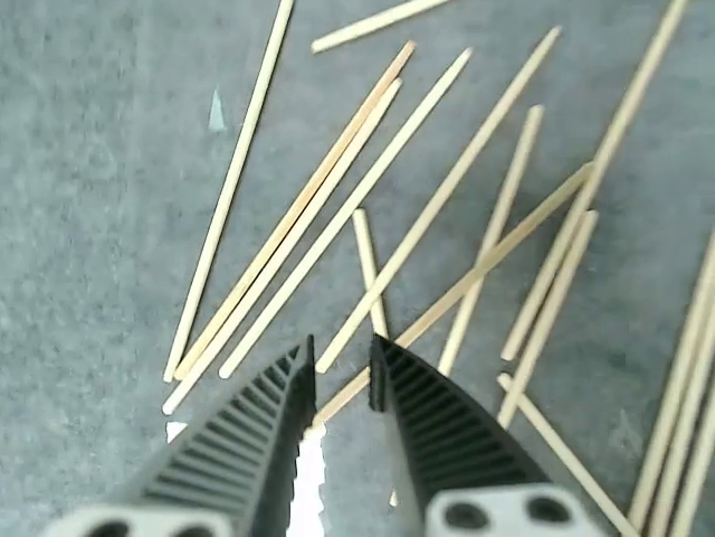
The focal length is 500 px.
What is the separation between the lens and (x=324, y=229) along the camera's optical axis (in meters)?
0.234

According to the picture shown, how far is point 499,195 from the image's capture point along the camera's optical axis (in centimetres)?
23.1

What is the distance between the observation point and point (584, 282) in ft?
0.747

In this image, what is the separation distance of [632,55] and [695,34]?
30mm

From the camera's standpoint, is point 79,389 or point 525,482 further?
point 79,389

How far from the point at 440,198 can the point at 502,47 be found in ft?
0.248

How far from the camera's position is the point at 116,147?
0.804ft

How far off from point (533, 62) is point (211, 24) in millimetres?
153

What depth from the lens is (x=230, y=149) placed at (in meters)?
0.241

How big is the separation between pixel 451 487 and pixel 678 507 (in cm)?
20.0

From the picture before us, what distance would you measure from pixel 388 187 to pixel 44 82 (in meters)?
0.178

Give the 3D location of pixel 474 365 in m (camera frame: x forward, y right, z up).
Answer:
(0.230, 0.054, -0.044)

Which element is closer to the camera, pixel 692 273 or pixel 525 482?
pixel 525 482

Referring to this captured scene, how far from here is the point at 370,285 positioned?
0.762 ft

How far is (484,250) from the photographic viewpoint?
0.755 feet

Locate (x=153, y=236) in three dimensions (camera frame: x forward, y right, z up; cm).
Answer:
(24.2, -9.7, 1.6)

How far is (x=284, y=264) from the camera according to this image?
237 mm

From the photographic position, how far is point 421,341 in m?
0.232

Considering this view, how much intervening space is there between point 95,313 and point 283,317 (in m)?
0.091

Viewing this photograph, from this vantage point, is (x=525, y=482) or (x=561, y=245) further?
(x=561, y=245)

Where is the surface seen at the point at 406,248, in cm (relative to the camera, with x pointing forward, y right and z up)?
(23.1, 2.3, 0.9)
